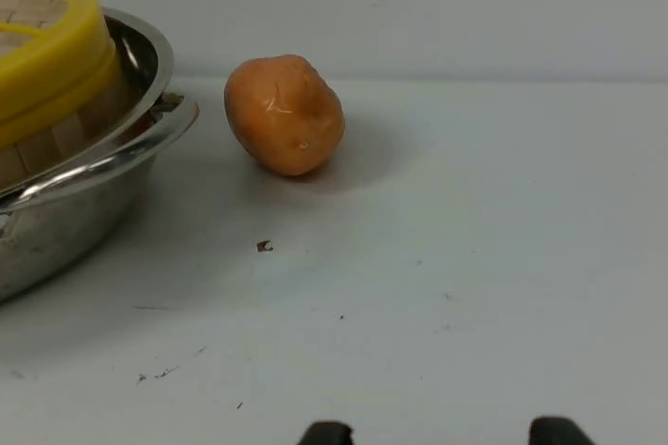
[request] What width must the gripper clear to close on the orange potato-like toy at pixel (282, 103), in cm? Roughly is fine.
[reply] 7 cm or so.
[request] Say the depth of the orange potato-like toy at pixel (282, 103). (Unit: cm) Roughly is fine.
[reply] Around 44 cm.
